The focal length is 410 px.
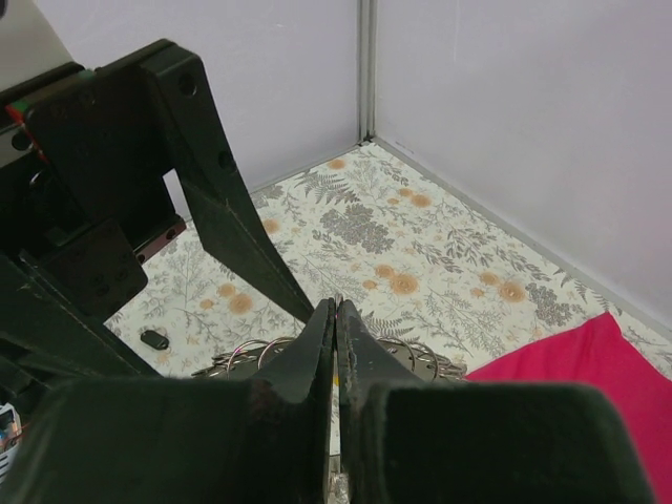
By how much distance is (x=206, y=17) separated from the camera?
673 mm

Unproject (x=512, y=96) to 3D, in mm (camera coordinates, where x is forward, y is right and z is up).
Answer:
(655, 278, 258)

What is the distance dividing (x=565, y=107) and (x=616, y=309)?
1.039 feet

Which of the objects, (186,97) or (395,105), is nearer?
(186,97)

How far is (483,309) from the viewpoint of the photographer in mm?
636

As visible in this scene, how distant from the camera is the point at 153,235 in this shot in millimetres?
200

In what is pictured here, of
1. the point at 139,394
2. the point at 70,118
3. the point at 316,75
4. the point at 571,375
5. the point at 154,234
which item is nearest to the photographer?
the point at 139,394

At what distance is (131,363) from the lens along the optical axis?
0.14 metres

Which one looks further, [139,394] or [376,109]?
[376,109]

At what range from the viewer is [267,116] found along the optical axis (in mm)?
848

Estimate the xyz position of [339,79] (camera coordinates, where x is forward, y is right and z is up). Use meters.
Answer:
(0.896, 0.000, 0.388)

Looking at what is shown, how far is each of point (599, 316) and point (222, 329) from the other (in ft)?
1.83

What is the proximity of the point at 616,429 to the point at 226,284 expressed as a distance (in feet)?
2.26

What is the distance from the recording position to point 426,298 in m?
0.65

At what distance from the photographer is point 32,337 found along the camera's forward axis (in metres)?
0.13

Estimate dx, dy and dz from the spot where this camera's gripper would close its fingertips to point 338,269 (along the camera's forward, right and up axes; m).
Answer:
(0.551, -0.001, -0.003)

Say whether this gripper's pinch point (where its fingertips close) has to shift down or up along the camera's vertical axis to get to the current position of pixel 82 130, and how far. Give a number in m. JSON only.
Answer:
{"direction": "up", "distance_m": 0.061}

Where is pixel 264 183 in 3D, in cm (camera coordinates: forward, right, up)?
(92.7, -17.0, 16.6)

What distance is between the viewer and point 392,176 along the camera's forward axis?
2.874ft

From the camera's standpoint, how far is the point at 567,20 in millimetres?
539

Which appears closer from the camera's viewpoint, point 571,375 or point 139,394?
point 139,394

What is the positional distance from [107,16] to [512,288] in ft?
2.44

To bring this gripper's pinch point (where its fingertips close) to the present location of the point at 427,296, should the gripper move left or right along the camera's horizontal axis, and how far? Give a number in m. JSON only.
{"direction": "right", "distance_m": 0.141}

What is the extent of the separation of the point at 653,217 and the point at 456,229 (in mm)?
296

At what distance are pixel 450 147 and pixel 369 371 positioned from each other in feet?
2.65

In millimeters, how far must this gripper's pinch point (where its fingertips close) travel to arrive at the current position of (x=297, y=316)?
50

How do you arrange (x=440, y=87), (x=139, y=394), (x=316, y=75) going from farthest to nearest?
1. (x=316, y=75)
2. (x=440, y=87)
3. (x=139, y=394)
